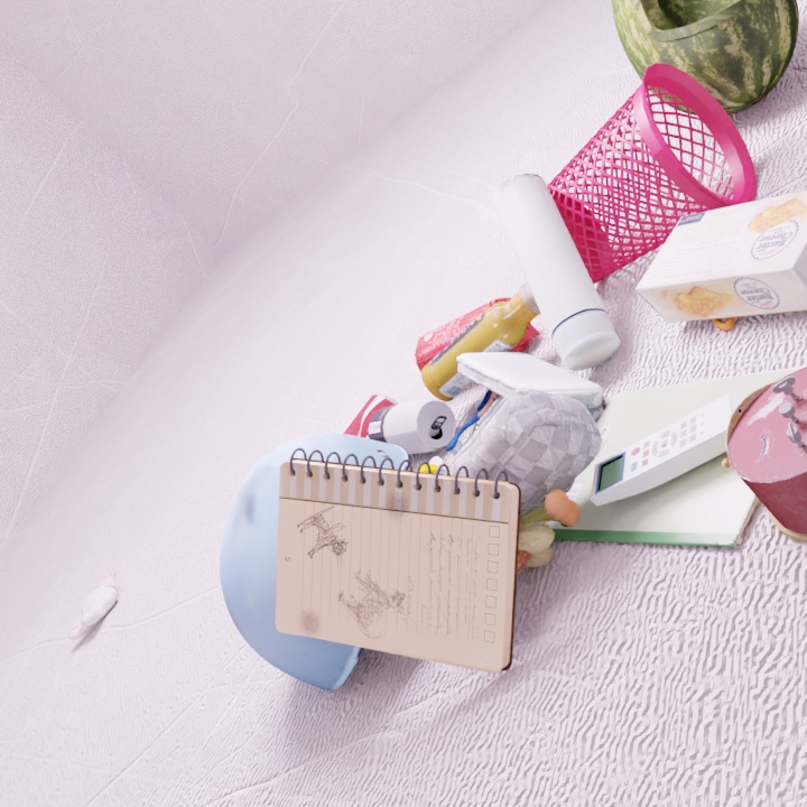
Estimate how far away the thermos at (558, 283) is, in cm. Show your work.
Edges: (510, 178), (598, 365)
Actual span across the line of sight ≈ 22.8 cm
Span in pixels = √((598 − 510)² + (365 − 178)²) = 207 px
Focal length ≈ 1030 px
Distance = focal length × actual span / span in pixels = 1030 × 22.8 / 207 = 113.4 cm
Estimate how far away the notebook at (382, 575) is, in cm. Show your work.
Edges: (277, 563), (516, 563)
Actual span across the line of sight ≈ 20.3 cm
Span in pixels = 516 − 277 = 239 px
Distance = focal length × actual span / span in pixels = 1030 × 20.3 / 239 = 87.5 cm
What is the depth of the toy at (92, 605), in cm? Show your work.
Edges: (116, 582), (70, 638)
Actual span across the line of sight ≈ 11.8 cm
Span in pixels = √((116 − 70)² + (638 − 582)²) = 72 px
Distance = focal length × actual span / span in pixels = 1030 × 11.8 / 72 = 168.8 cm
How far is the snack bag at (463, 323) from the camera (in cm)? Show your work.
Edges: (414, 351), (539, 332)
Actual span across the line of sight ≈ 16.0 cm
Span in pixels = √((539 − 414)² + (351 − 332)²) = 126 px
Distance = focal length × actual span / span in pixels = 1030 × 16.0 / 126 = 130.8 cm
